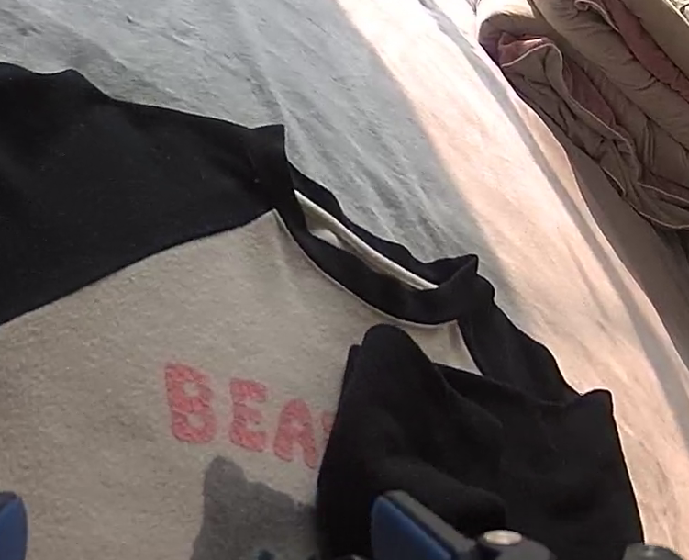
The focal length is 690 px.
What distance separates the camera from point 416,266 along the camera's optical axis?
38.4 cm

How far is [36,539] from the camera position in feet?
0.50

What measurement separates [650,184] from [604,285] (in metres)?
0.48

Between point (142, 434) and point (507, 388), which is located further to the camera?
point (507, 388)

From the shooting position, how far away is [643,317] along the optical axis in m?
0.69

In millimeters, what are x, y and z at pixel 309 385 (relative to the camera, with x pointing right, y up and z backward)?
(-13, -41, -264)

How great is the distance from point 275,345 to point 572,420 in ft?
0.72

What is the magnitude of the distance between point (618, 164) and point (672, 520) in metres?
0.66

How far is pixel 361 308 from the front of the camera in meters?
0.32

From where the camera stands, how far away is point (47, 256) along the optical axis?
207 millimetres

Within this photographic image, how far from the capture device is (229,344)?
0.24 m

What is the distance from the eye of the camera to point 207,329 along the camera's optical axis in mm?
242

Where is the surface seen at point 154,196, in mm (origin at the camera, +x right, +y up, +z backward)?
(-74, 34, -261)

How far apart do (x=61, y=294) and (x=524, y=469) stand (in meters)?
0.24

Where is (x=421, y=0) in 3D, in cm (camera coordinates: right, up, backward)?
(11.9, 38.1, -88.8)

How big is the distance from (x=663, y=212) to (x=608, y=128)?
0.565 feet

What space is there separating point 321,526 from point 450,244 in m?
0.26

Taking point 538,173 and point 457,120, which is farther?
point 538,173

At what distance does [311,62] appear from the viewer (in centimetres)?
47.4

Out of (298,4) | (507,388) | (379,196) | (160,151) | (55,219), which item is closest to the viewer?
(55,219)

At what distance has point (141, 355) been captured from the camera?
0.695 ft

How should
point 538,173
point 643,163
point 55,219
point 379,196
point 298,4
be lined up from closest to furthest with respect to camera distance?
point 55,219 < point 379,196 < point 298,4 < point 538,173 < point 643,163

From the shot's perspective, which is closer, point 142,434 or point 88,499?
point 88,499
